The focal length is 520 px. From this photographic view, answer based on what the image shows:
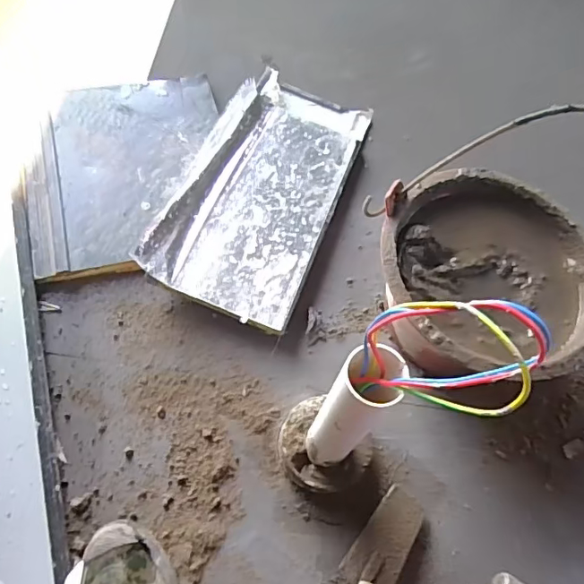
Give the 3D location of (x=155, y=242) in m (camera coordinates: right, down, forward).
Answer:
(-0.191, -0.070, 0.733)

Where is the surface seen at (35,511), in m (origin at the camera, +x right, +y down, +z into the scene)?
(-0.298, 0.255, 0.607)

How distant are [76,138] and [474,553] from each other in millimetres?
826

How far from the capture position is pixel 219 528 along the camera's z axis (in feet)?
2.074

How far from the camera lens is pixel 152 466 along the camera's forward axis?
0.659 m

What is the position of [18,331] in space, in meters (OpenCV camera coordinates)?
(-0.364, 0.053, 0.697)

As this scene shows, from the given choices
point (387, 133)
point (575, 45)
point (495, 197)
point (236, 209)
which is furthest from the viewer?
point (575, 45)

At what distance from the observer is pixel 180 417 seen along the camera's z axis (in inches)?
27.12

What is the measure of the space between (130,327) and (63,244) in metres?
0.160

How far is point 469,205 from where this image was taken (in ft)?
2.366

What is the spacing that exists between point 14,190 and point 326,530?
0.659 m

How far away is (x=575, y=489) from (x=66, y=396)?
26.81 inches

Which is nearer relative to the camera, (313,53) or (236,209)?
(236,209)

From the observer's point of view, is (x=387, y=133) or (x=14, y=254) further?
(x=387, y=133)

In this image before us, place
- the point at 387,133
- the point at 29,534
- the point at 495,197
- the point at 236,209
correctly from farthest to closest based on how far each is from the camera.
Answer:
the point at 387,133 > the point at 236,209 > the point at 495,197 > the point at 29,534

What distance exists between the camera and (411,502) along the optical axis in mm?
633

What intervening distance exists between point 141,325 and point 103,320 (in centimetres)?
5.4

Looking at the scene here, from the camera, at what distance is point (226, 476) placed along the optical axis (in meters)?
0.660

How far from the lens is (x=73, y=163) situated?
0.817 metres

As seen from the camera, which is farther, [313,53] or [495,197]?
[313,53]

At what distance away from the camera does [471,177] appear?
0.706 m

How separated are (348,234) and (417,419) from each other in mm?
298

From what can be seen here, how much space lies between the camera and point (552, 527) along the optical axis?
669 millimetres
